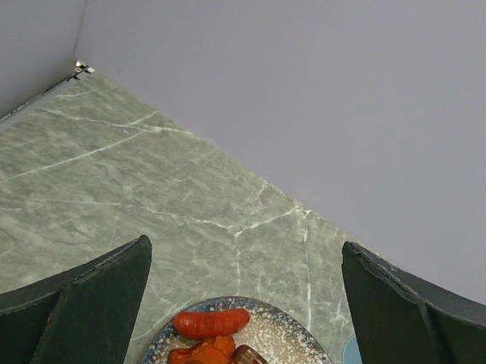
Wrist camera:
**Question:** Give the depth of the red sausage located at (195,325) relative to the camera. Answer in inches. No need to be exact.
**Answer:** 14 inches

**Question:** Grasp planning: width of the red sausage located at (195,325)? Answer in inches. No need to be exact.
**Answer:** 1 inch

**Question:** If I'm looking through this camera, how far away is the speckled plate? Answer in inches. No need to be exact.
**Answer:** 17 inches

